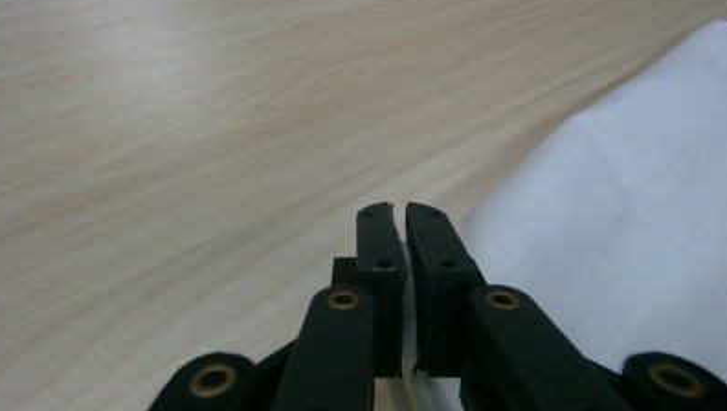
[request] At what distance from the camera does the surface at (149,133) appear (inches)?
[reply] 7.3
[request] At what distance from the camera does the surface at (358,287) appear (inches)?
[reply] 3.0
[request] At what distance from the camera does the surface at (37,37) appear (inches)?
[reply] 8.2
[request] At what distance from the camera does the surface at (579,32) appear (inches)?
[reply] 10.0
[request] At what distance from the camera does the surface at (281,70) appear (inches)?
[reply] 8.4
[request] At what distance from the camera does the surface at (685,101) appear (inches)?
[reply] 8.6
